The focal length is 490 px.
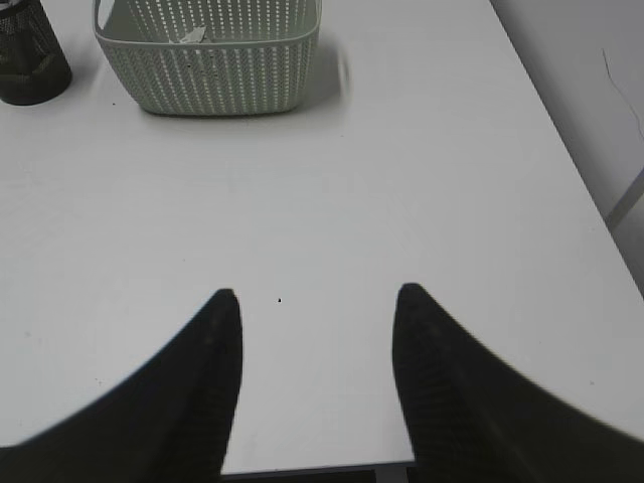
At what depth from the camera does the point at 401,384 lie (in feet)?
0.368

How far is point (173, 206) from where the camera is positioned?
0.426 m

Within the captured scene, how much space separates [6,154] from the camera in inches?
18.29

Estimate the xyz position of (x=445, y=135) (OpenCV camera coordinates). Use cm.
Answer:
(11.7, -8.5, 47.9)

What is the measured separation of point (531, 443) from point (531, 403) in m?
0.012

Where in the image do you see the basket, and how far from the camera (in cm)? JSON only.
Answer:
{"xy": [212, 60], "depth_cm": 43.3}

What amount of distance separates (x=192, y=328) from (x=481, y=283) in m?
0.317

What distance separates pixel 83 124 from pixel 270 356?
0.314 m

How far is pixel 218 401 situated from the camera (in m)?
0.098

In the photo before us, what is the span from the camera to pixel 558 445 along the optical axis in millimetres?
61

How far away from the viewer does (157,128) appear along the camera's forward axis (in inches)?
19.19

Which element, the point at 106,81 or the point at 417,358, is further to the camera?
the point at 106,81

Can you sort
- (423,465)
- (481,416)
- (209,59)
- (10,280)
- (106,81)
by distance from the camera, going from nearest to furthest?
(481,416) → (423,465) → (10,280) → (209,59) → (106,81)

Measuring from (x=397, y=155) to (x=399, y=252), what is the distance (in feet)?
0.362

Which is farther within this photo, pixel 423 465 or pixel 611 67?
pixel 611 67

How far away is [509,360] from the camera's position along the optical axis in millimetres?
341

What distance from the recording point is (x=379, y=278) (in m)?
0.381

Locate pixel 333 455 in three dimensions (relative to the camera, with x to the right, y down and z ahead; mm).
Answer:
(5, 142, 304)
